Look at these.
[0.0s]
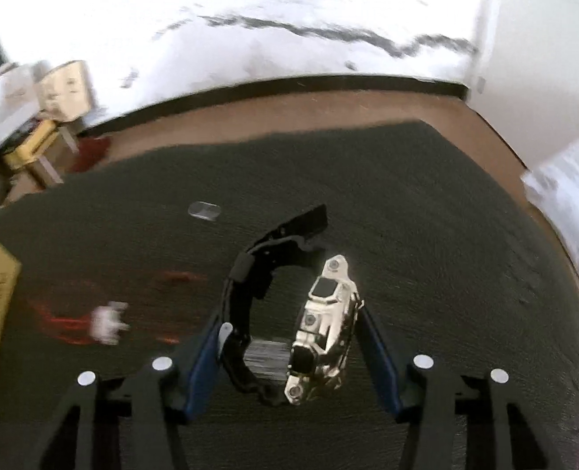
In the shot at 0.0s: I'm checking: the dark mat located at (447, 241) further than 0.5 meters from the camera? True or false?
False

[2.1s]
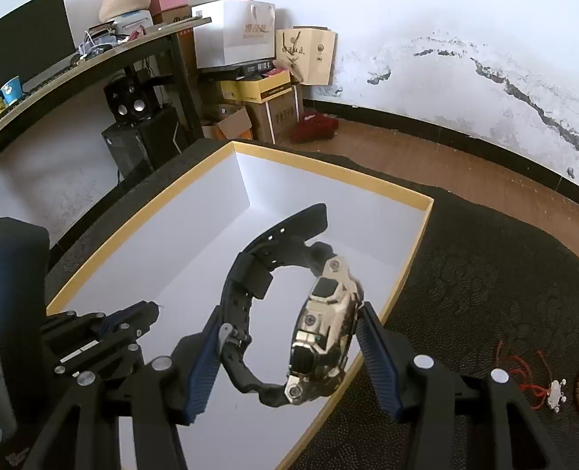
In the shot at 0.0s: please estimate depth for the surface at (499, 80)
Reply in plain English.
Roughly 0.938 meters.

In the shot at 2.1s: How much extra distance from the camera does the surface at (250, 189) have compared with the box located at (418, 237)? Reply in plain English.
Something like 0.178 meters.

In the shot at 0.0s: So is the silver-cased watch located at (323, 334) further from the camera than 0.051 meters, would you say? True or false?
True

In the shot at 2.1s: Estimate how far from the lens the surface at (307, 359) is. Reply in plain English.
Roughly 0.073 meters from the viewpoint.

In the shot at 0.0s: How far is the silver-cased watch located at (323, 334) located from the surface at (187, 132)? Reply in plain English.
About 1.381 meters, straight-line.

